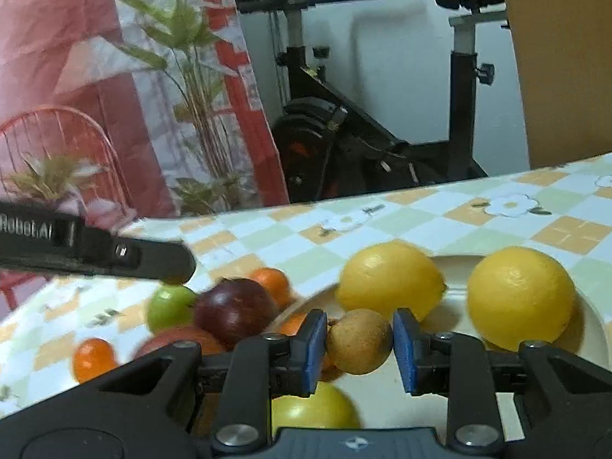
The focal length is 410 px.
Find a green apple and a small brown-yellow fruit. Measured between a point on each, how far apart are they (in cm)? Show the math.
Green apple: at (169, 307), depth ≈ 28.6 cm
Small brown-yellow fruit: at (360, 337), depth ≈ 12.2 cm
Gap across the image ≈ 14.9 cm
Depth gap = 28.6 - 12.2 = 16.4 cm
Distance = sqrt(gap across the image^2 + depth gap^2) = sqrt(14.9^2 + 16.4^2) = 22.2 cm
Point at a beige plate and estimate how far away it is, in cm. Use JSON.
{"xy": [379, 396], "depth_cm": 20.5}
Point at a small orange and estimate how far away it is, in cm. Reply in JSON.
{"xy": [93, 357], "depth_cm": 25.1}
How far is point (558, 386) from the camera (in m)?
0.067
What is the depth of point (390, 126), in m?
1.459
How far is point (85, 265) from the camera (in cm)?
12.8
